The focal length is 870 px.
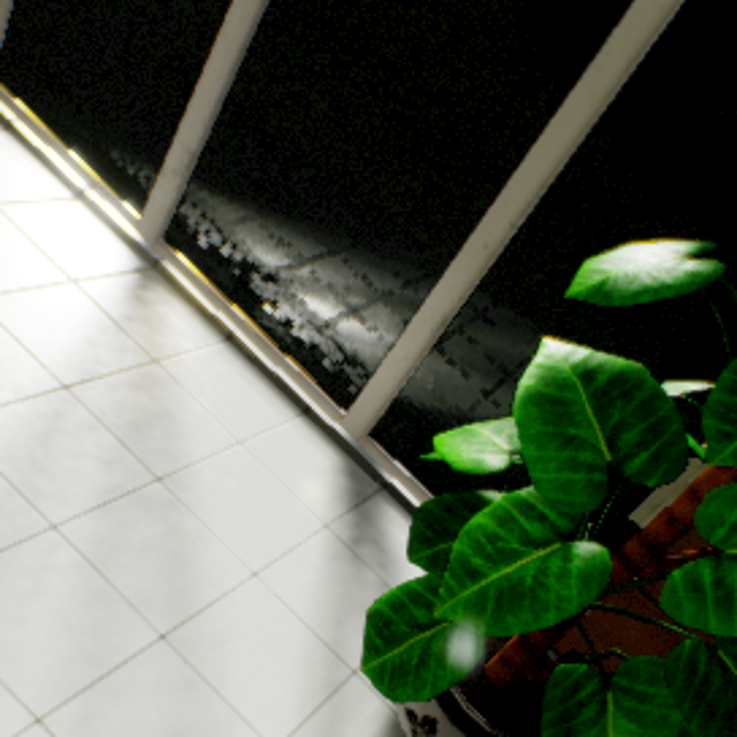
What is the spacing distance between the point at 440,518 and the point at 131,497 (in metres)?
1.15

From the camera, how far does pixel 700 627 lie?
63.1 inches

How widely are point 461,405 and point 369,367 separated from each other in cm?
47

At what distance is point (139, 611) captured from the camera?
104 inches

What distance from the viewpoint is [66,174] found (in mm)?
4406

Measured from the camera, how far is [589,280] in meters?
2.11

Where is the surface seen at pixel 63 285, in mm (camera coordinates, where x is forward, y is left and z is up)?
(3778, 1267, 307)

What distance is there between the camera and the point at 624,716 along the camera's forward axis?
196 centimetres

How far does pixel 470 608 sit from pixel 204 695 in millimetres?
995

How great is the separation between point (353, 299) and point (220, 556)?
56.5 inches

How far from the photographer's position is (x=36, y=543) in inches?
104

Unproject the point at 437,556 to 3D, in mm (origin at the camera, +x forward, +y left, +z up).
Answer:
(2493, -204, -561)

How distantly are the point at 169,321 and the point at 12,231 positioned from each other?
722mm

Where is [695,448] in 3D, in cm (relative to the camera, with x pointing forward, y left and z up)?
(290, -109, -28)

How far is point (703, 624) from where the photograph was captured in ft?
5.26

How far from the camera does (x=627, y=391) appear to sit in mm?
2038

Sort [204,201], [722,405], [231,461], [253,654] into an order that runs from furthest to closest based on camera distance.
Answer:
1. [204,201]
2. [231,461]
3. [253,654]
4. [722,405]

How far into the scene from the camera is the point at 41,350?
3379 mm

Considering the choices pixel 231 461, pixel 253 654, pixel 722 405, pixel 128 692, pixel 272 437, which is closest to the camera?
pixel 722 405

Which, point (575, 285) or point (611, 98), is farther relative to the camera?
point (611, 98)

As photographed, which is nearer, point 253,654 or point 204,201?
point 253,654

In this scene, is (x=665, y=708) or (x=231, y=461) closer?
(x=665, y=708)

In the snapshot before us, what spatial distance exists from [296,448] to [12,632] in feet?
5.35
